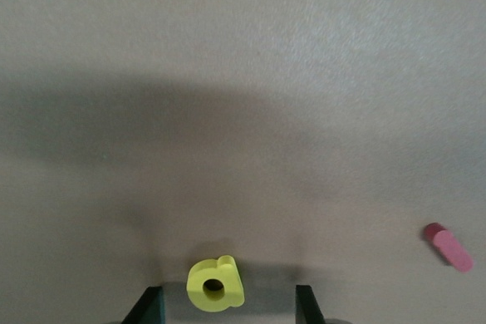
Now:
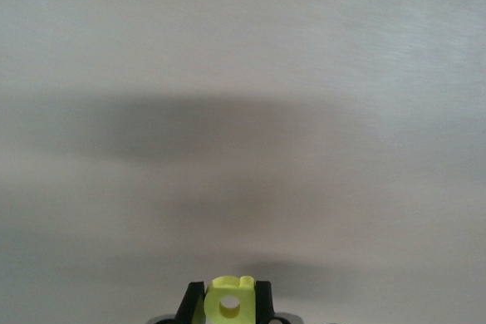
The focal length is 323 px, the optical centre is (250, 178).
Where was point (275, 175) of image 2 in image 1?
[167, 145]
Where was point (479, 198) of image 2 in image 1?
[390, 184]
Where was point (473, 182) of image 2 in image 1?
[385, 166]
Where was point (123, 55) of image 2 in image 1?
out of view
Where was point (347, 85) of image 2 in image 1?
[254, 42]
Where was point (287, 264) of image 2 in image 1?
[181, 253]
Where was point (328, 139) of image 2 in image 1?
[230, 104]
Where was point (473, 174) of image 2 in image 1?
[386, 158]
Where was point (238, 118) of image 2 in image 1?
[122, 69]
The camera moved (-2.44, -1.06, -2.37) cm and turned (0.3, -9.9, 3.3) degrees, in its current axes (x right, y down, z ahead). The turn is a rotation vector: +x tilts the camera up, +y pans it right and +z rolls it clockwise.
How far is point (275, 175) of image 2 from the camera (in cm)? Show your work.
In image 1: (167, 145)
Lens distortion: small
With the camera's turn undone = (167, 145) rotated by (-0.3, 9.9, -3.3) degrees = (223, 151)
Parallax in x = 223 - 275 = -52 px
Pixels from centre = 223 - 250 = -27 px
Depth = (focal length * move right - pixels from centre * move ahead) / parallax = (323 * (-2.44) - (-27) * (-2.37)) / (-52) = (-788.12 - 63.99) / (-52) = -852.11 / (-52) = 16.4 cm
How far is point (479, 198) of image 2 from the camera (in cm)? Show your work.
In image 1: (390, 184)
Lens distortion: small
With the camera's turn undone = (390, 184) rotated by (-0.3, 9.9, -3.3) degrees = (463, 176)
Parallax in y = 176 - 198 = -22 px
Pixels from centre = 176 - 178 = -2 px
Depth = (focal length * move down - pixels from centre * move ahead) / parallax = (323 * (-1.06) - (-2) * (-2.37)) / (-22) = (-342.38 - 4.74) / (-22) = -347.12 / (-22) = 15.8 cm
